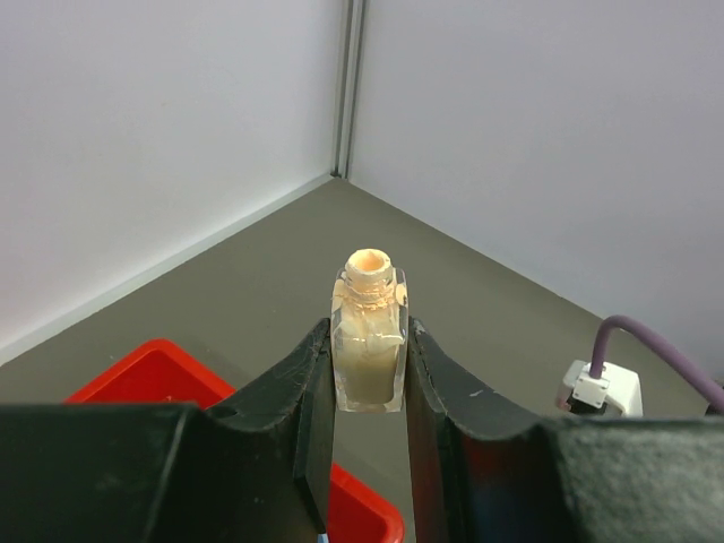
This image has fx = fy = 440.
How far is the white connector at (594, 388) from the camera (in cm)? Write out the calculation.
Physical size ≈ 5.0 cm
Opposite edges: (560, 386), (639, 391)
Size in pixels = √((639 − 560)² + (391 − 386)²) = 79 px
Depth = focal length × physical size / size in pixels = 440 × 5.0 / 79 = 27.8 cm
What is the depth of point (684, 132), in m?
0.503
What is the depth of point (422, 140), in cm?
71.6
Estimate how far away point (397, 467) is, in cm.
44.4
